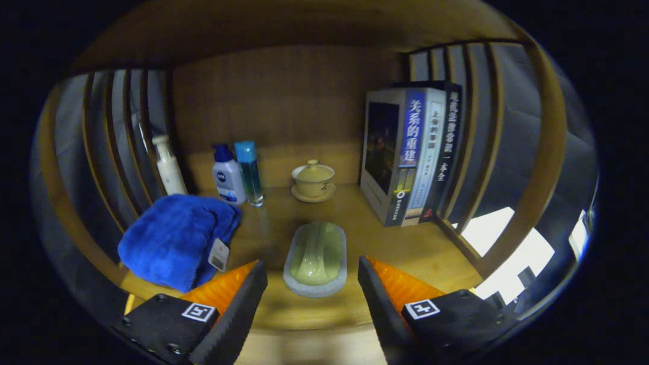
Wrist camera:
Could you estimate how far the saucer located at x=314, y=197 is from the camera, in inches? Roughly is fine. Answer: Roughly 16 in.
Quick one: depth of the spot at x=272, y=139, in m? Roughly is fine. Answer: The depth is 0.43 m.
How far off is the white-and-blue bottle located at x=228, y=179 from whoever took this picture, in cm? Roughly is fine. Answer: Approximately 36 cm.
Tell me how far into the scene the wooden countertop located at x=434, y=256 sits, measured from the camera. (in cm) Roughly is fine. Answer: About 26 cm from the camera.
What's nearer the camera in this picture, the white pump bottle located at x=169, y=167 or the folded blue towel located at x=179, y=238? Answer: The folded blue towel.
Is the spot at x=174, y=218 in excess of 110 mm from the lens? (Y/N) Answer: Y.
